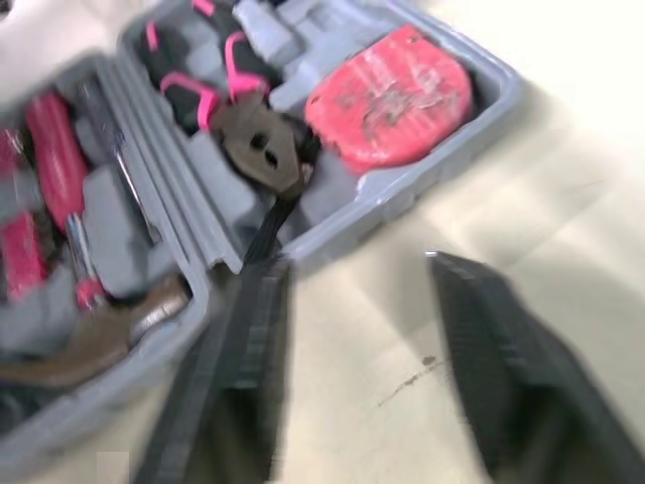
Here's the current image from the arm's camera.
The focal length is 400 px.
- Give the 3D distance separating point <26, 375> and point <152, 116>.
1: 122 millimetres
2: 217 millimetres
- 1: 122 millimetres
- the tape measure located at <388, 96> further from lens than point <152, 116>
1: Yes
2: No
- 2: No
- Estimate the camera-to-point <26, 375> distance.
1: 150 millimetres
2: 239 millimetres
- 1: 150 millimetres
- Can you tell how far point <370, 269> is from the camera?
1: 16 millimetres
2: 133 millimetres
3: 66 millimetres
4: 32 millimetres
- 2: 133 millimetres
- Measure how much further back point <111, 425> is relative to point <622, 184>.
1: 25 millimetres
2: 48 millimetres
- 1: 25 millimetres
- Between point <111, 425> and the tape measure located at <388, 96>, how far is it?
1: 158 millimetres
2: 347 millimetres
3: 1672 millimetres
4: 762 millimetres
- 1: 158 millimetres
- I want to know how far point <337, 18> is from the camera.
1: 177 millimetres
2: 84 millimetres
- 1: 177 millimetres
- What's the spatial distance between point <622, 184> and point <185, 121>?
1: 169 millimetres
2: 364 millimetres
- 1: 169 millimetres
